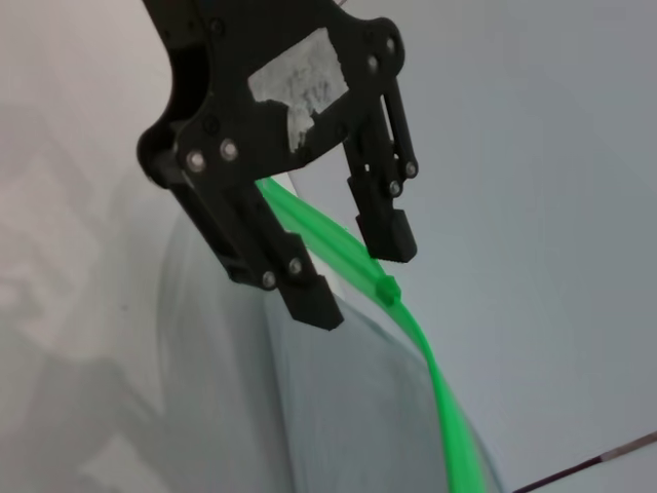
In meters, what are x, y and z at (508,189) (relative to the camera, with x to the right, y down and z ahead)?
(0.123, -0.042, 0.444)

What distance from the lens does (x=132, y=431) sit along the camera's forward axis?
275mm

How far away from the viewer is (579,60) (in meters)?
0.427

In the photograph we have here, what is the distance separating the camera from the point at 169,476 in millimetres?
277

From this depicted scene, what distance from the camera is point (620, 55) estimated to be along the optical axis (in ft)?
1.349

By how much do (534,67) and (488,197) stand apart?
0.097 metres

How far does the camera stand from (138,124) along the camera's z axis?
0.396 m

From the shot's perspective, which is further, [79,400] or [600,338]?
[600,338]

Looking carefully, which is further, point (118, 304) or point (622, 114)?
point (622, 114)

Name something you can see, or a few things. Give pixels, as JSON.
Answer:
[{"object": "small green slider", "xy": [388, 290]}]

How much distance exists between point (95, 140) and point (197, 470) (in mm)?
193

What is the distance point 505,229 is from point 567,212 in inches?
1.68

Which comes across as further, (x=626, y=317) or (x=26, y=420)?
(x=626, y=317)

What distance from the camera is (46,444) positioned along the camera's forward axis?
244mm

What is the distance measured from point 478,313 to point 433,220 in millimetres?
79

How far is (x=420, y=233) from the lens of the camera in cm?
48.0

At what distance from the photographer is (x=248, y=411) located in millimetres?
336

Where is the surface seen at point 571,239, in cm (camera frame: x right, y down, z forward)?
(15.7, -0.5, 41.6)
